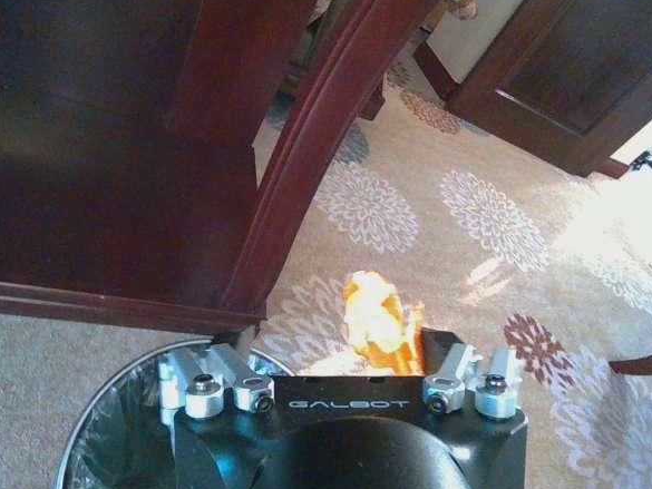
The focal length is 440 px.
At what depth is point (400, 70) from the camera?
6.562 feet

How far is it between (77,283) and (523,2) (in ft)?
5.971

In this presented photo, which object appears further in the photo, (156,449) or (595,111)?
(595,111)

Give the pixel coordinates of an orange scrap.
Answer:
[378,319]

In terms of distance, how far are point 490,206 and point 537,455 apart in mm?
839

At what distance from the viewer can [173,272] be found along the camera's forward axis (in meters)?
0.669

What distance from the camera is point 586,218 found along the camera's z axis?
183.5 centimetres

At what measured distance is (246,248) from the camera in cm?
59.8

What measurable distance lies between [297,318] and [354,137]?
0.752 meters

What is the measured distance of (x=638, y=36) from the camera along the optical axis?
1717 millimetres

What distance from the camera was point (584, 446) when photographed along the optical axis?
94.3cm

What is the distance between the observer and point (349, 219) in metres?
1.071

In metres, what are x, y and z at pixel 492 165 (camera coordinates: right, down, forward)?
(0.657, -0.314, 1.738)

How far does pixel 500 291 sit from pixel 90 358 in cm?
98.9

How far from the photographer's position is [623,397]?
112.4 centimetres

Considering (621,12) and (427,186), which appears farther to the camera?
(621,12)

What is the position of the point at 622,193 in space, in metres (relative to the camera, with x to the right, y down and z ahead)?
(1.552, -0.269, 2.309)

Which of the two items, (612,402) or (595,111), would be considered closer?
(612,402)
